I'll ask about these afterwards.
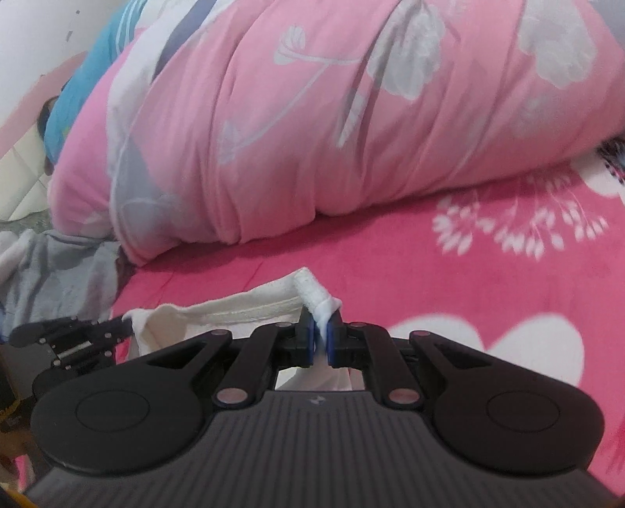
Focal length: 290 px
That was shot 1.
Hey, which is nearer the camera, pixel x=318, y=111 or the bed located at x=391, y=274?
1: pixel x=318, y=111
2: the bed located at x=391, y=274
1
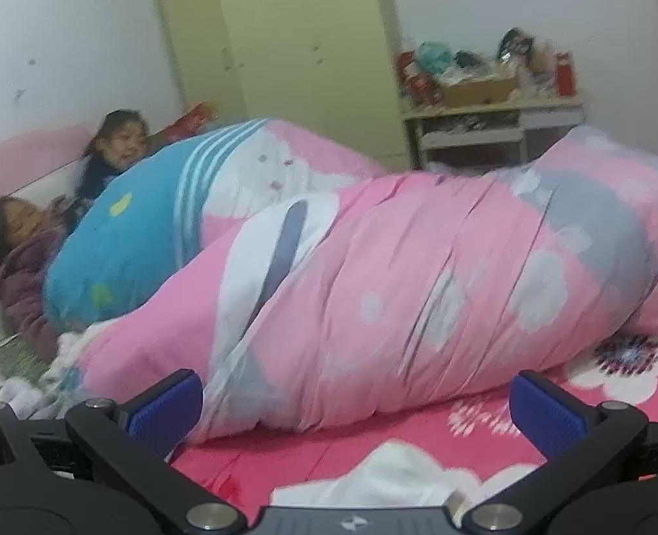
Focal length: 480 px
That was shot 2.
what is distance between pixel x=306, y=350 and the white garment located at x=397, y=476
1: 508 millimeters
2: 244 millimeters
2
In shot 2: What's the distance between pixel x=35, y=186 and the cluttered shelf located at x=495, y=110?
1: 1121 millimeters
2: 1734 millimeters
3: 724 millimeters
2
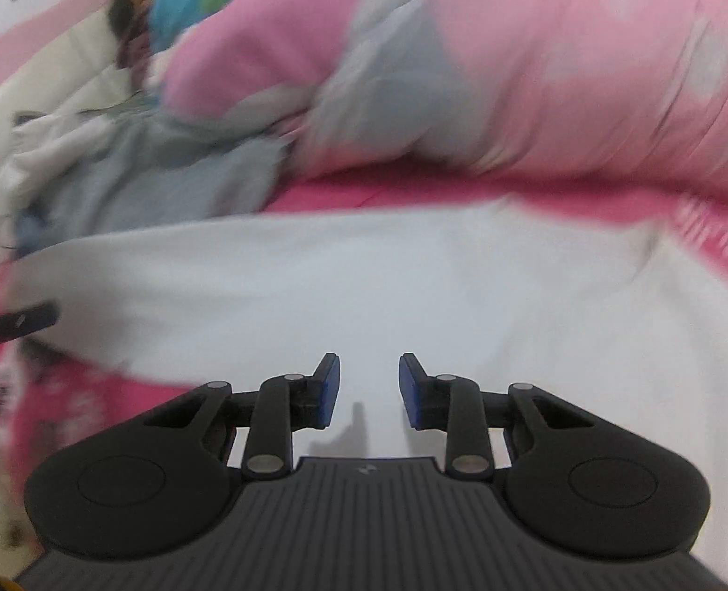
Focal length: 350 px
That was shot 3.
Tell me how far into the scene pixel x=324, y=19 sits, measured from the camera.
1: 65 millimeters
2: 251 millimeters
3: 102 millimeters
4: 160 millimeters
2
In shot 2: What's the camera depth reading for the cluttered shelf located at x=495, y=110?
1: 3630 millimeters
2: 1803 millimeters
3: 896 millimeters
2
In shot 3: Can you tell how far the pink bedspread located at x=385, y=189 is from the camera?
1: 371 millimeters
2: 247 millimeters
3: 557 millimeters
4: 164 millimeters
1
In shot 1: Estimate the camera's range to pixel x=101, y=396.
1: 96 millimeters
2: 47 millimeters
2
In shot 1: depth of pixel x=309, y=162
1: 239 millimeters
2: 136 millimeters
1
